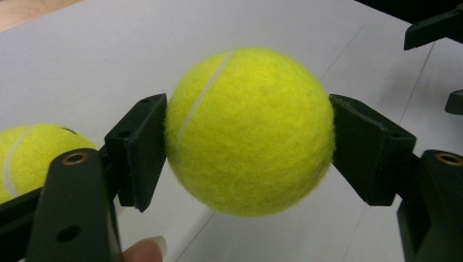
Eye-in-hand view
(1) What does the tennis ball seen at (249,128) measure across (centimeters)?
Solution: around 6.6 cm
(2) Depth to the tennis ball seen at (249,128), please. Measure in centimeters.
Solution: around 7.9 cm
